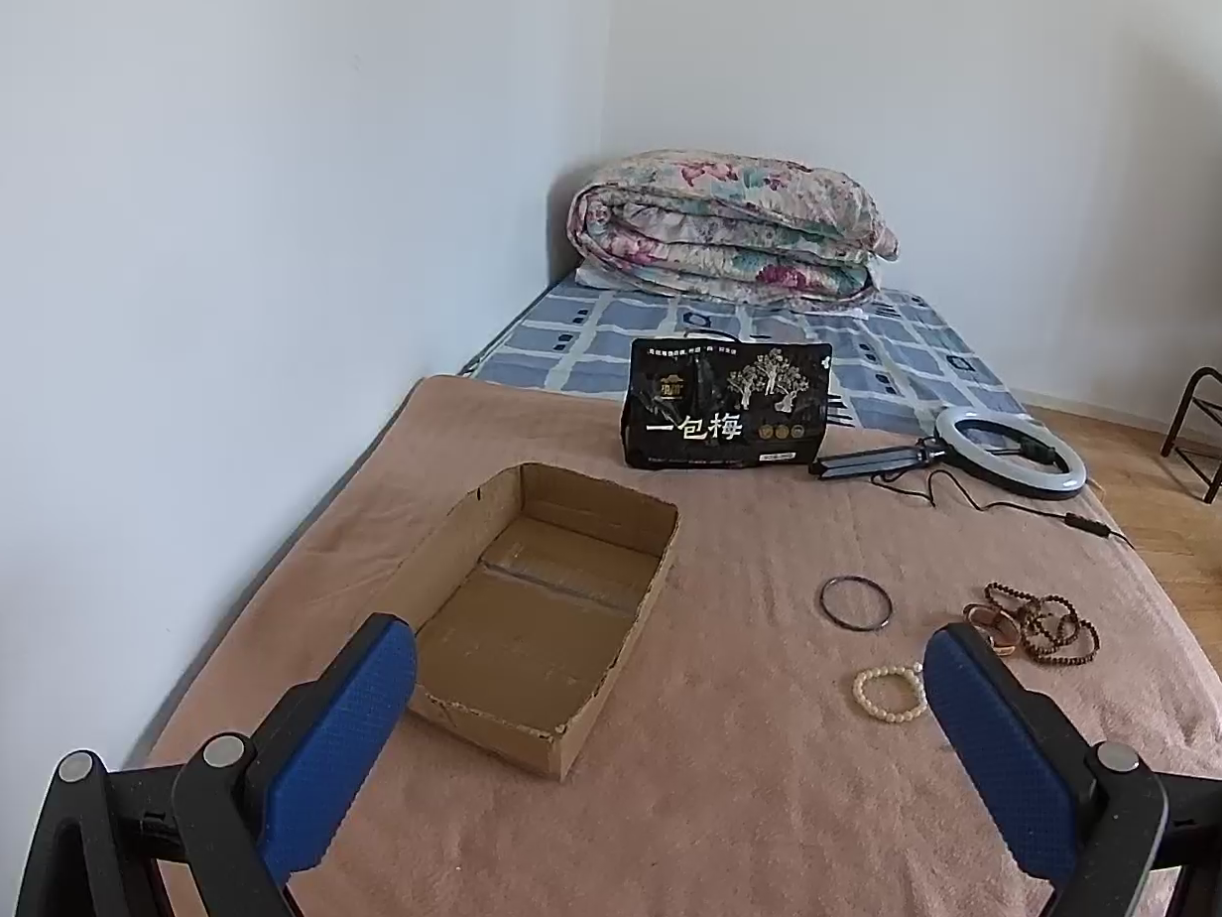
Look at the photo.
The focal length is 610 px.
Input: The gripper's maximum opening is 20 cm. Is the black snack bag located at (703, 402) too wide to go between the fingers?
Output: nope
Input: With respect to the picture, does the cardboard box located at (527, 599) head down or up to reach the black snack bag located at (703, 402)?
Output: up
